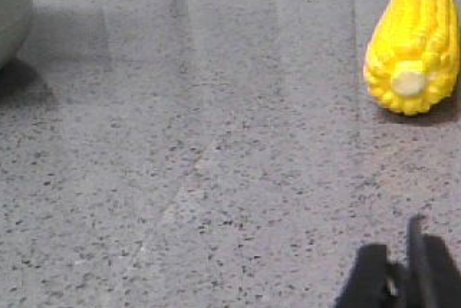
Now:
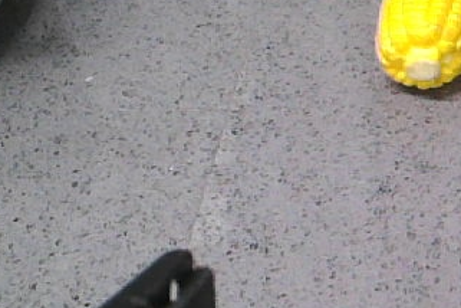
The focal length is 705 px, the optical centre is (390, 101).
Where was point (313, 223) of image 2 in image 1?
[293, 206]
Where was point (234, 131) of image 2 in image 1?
[219, 147]
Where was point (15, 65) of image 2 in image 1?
[8, 110]
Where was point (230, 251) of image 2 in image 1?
[202, 226]
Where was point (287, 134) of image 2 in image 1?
[272, 149]
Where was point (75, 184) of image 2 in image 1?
[47, 183]
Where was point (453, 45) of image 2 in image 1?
[437, 56]
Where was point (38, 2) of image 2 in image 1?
[42, 73]
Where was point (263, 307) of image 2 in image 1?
[232, 266]
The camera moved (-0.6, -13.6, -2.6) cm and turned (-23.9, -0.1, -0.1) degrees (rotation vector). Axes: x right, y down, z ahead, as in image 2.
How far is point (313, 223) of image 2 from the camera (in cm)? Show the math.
In image 1: (293, 206)
Lens distortion: small
With the camera's turn undone = (293, 206) rotated by (23.9, 0.1, 0.1) degrees = (292, -94)
Shift in y = -94 - 223 = -317 px
Pixels from centre = -94 - 101 = -195 px
Depth = (focal length * move down - pixels from centre * move ahead) / shift = (705 * (-13.6) - (-195) * (-2.6)) / (-317) = (-9588 - 507) / (-317) = -10095 / (-317) = 31.8 cm
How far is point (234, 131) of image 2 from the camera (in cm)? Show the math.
In image 1: (219, 147)
Lens distortion: small
With the camera's turn undone = (219, 147) rotated by (23.9, 0.1, 0.1) degrees = (210, -158)
Shift in y = -158 - 131 = -289 px
Pixels from centre = -158 - 101 = -259 px
Depth = (focal length * move down - pixels from centre * move ahead) / shift = (705 * (-13.6) - (-259) * (-2.6)) / (-289) = (-9588 - 673.4) / (-289) = -10261.4 / (-289) = 35.5 cm
